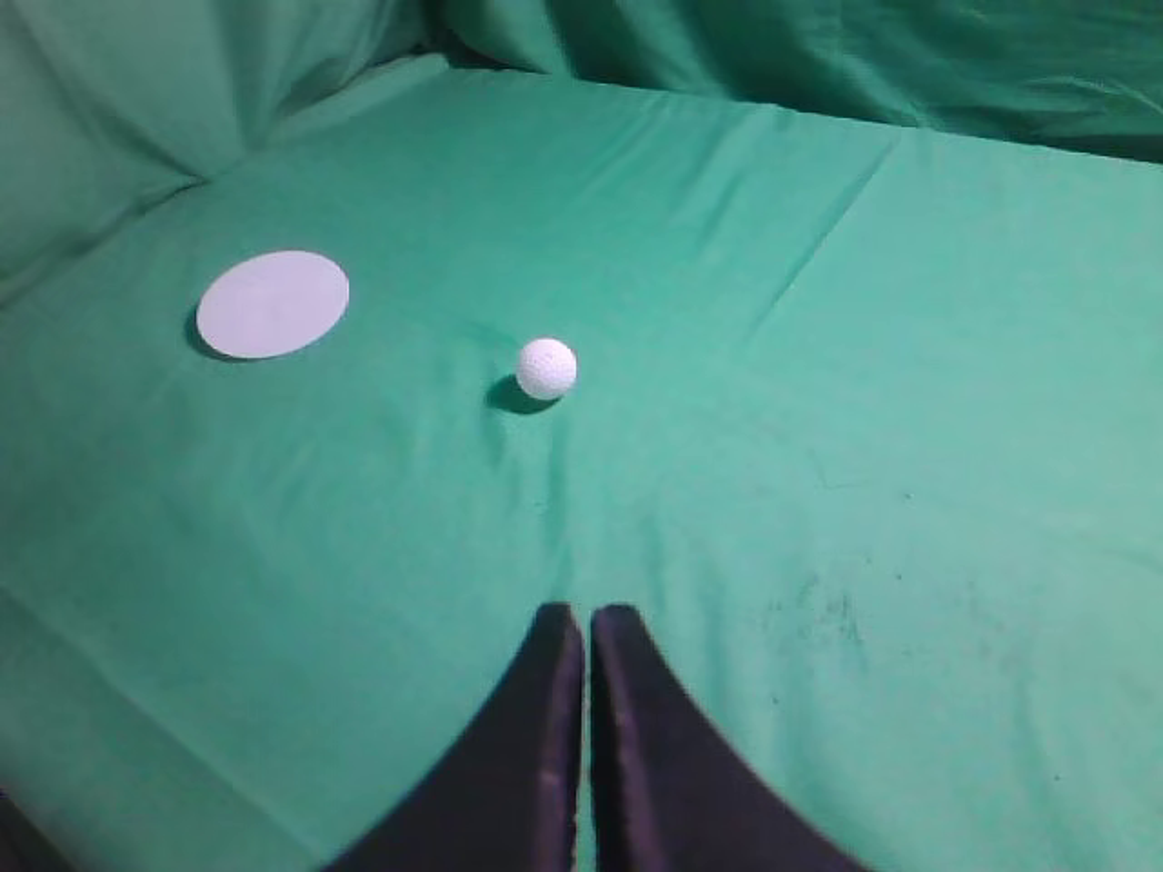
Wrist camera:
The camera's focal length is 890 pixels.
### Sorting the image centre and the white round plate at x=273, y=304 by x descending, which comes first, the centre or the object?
the centre

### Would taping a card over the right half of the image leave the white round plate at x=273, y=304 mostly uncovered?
yes

